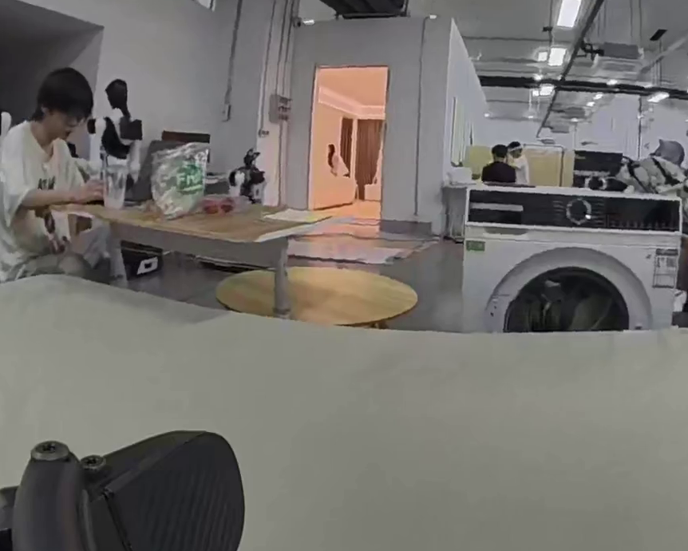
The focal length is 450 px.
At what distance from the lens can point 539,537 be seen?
12.77 inches

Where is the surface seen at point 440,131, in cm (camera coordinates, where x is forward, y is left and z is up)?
(586.2, -126.6, 195.7)

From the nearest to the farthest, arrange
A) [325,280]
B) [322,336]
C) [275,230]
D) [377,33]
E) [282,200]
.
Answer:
[322,336], [275,230], [325,280], [377,33], [282,200]

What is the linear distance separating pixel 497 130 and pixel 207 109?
15.236 ft

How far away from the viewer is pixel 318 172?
6.840 meters

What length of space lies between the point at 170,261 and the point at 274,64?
3.295 metres

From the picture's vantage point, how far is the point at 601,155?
20.747 feet

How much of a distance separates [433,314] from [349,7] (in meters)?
4.606

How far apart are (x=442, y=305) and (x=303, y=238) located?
9.246 ft

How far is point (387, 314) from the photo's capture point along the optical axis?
5.130 feet

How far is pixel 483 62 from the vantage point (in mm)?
7095

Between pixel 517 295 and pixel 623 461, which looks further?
pixel 517 295

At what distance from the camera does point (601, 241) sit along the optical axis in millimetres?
1011

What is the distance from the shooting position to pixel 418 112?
5.868 m

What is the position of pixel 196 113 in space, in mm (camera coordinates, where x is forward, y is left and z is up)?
(5697, 2049, 2010)

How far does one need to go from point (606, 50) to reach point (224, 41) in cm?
616.0

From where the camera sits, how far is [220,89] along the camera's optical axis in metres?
5.946

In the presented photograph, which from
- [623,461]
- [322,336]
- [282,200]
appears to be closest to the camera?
[623,461]

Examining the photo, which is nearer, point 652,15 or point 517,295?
point 517,295

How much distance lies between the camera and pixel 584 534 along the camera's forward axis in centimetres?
31.4

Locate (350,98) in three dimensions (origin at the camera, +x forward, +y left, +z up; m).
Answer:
(6.505, -0.008, 2.606)

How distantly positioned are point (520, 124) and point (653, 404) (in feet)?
24.423

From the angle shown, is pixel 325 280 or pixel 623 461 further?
pixel 325 280
